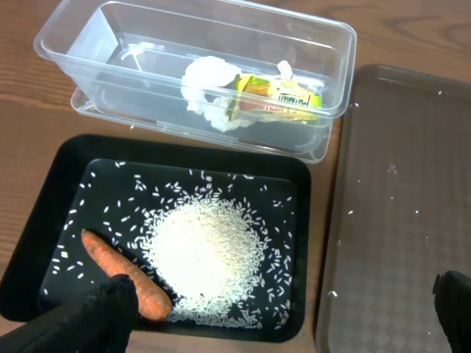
The gap between the jaw tips and the black tray at (26, 244) is about 325 mm.
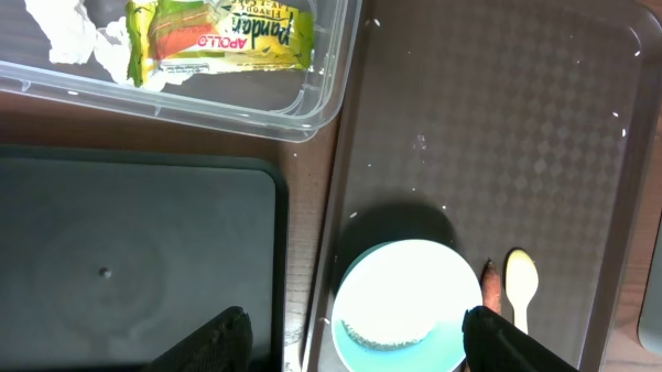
The gap between the jaw tips and the wrapper at (220, 32) is about 230 mm.
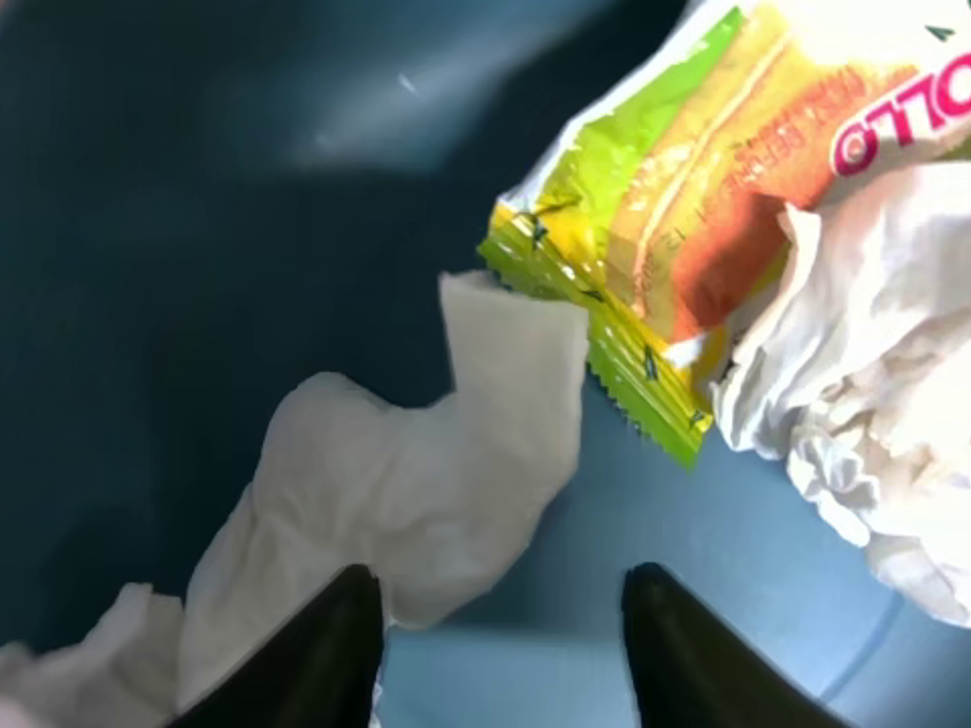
The gap between the jaw tips and the yellow-green wrapper at (694, 241) is about 60 mm.
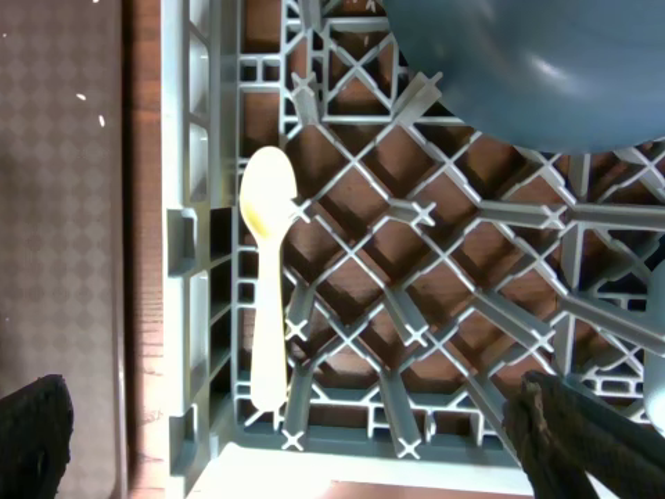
The gap between the jaw tips and the pale yellow spoon is about 171 mm.
